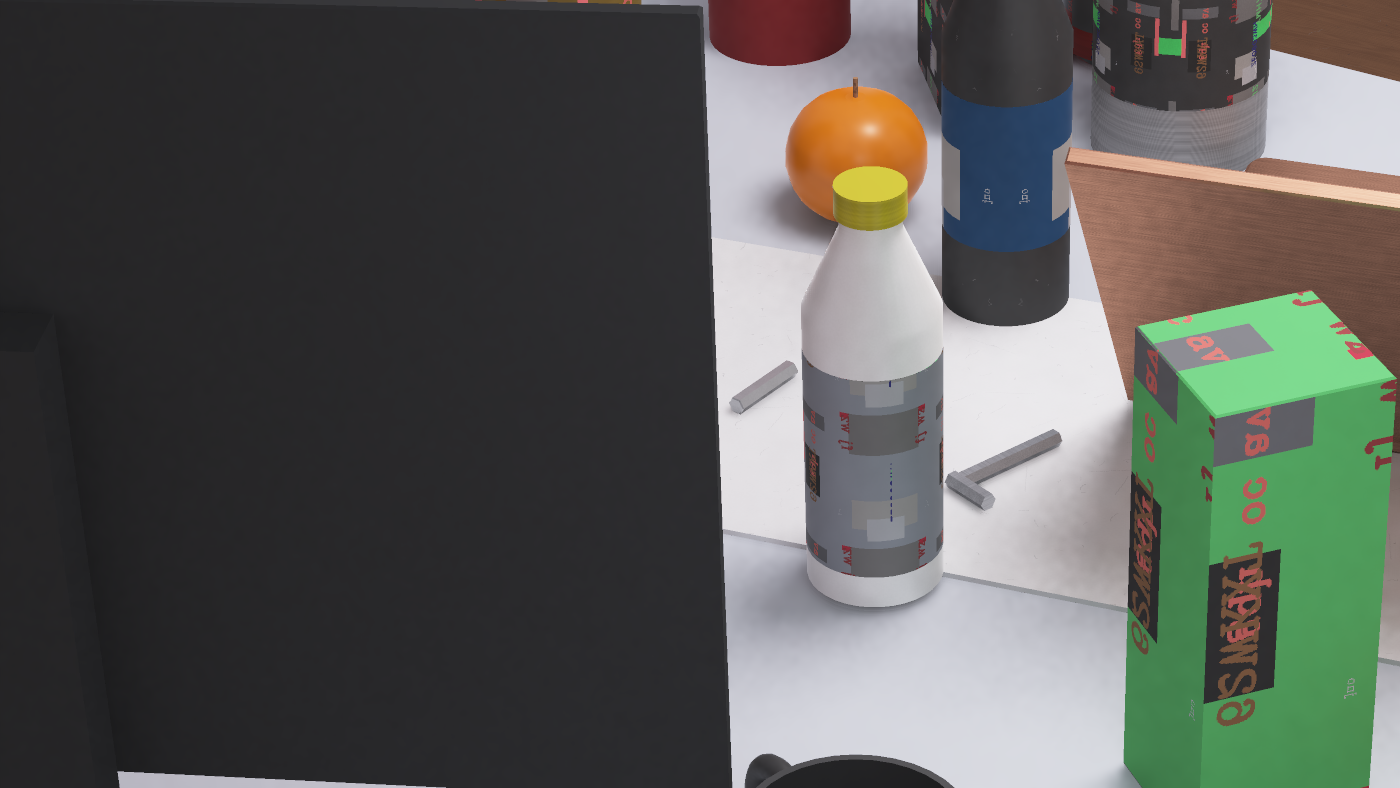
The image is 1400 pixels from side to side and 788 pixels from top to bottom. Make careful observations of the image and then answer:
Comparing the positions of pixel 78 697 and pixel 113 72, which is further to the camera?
pixel 78 697

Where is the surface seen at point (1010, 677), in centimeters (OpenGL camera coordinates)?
(12.7, -11.6, -160.2)

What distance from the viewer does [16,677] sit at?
4.508ft

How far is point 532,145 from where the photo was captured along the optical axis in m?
1.27

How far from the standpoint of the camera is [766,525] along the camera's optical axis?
169.9cm

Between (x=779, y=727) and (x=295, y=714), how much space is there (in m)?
0.25

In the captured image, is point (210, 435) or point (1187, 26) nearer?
point (210, 435)

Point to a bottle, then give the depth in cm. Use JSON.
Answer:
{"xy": [873, 403], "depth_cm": 159.1}

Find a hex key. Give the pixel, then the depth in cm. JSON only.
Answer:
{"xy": [998, 466], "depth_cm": 172.3}

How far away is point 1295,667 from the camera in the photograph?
1461 millimetres

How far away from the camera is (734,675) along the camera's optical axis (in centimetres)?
161.0

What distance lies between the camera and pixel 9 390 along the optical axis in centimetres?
131.0

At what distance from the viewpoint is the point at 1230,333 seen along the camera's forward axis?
143.8 cm

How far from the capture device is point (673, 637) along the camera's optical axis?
1.36 metres

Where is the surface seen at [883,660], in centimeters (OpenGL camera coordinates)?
(7.5, -11.0, -161.6)

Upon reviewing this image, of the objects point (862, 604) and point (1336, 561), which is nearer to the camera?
point (1336, 561)

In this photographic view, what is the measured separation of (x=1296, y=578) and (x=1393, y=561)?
0.23 meters

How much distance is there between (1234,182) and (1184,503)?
0.591ft

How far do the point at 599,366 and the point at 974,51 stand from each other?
0.51m
